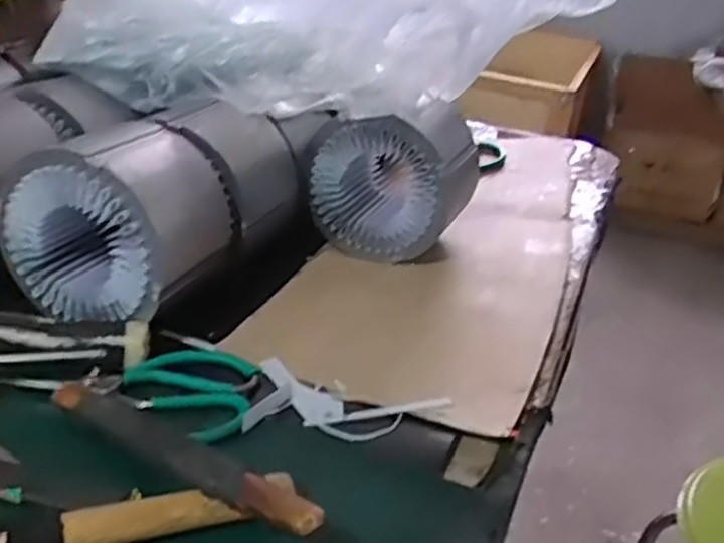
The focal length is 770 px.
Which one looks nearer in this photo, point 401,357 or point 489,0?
point 401,357

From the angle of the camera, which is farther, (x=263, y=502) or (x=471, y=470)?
(x=471, y=470)

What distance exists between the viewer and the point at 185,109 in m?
0.760

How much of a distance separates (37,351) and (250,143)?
294mm

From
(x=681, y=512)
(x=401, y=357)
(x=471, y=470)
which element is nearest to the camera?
(x=471, y=470)

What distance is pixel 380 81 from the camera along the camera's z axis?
0.680m

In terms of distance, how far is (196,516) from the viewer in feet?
1.428

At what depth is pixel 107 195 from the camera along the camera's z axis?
0.576 meters

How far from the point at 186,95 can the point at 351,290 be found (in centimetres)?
25.0

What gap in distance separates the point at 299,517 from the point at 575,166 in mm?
854

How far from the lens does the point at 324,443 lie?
520mm

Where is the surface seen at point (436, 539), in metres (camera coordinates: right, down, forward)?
(0.044, 0.157, 0.452)

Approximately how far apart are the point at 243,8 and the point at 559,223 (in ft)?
1.452

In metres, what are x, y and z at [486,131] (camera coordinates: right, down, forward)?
(0.195, -0.221, 1.212)

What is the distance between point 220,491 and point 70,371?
21.1cm

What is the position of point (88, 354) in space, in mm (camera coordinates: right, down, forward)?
(-204, 62, 575)

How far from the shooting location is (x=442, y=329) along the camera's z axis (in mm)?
671

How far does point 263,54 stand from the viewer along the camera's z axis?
2.285ft

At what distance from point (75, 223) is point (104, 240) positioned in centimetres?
2.7

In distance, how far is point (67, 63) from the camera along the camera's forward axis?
2.633 feet

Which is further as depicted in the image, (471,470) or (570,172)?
(570,172)

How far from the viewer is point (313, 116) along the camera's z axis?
33.65 inches

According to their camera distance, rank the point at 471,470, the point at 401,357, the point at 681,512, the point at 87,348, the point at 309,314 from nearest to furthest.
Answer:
the point at 471,470, the point at 87,348, the point at 401,357, the point at 309,314, the point at 681,512
